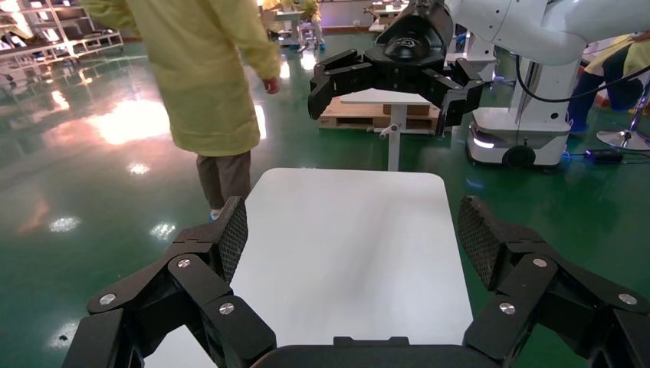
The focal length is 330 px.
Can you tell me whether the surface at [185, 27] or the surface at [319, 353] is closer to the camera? surface at [319, 353]
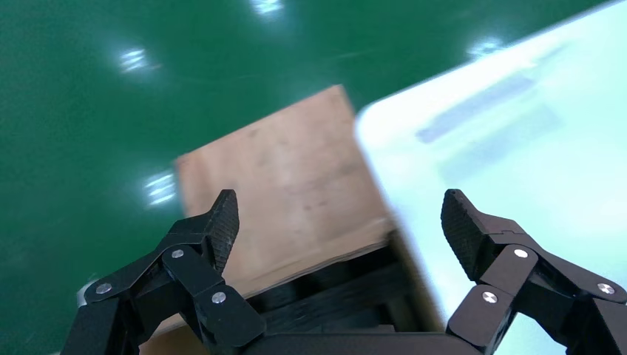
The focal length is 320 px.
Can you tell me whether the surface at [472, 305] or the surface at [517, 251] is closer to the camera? surface at [472, 305]
